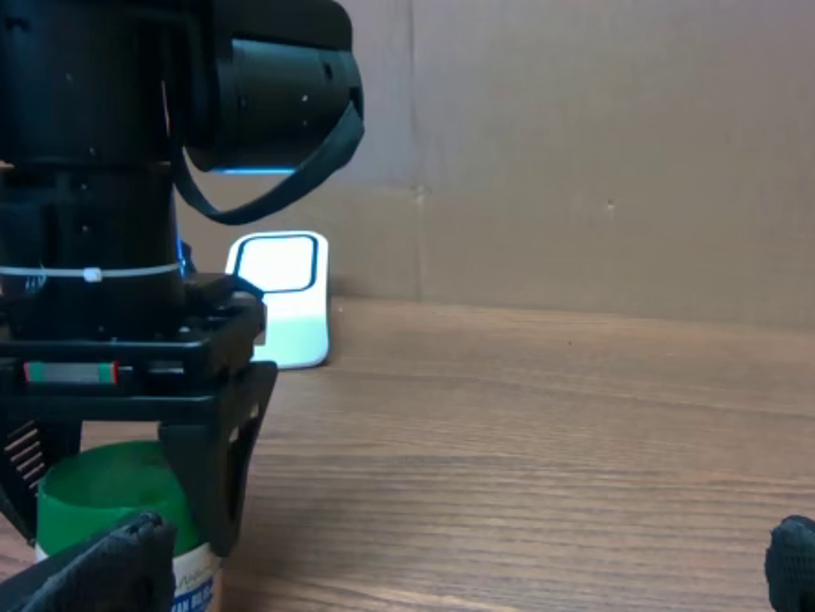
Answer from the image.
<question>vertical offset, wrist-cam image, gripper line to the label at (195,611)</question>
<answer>0.134 m down</answer>
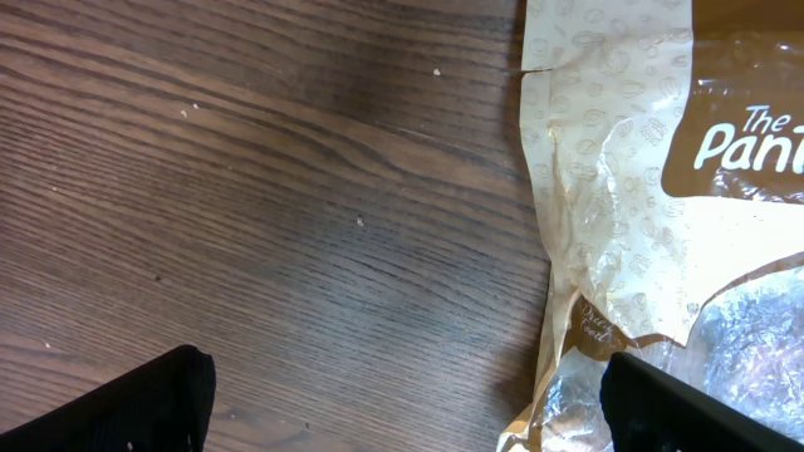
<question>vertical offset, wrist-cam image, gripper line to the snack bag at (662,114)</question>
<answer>0.051 m up</answer>
